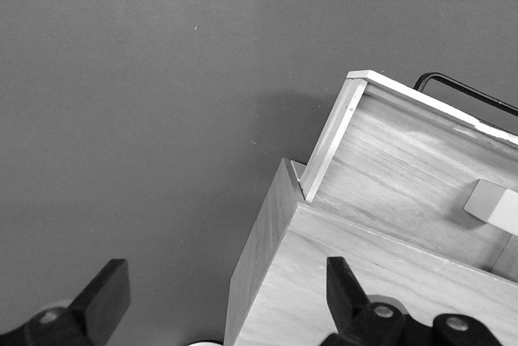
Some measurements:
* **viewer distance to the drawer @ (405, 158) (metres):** 0.429
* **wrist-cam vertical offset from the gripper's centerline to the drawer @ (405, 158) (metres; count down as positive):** -0.031
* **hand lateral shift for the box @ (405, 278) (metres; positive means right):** +0.190
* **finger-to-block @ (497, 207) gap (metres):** 0.385
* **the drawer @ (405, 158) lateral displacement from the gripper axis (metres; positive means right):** +0.207
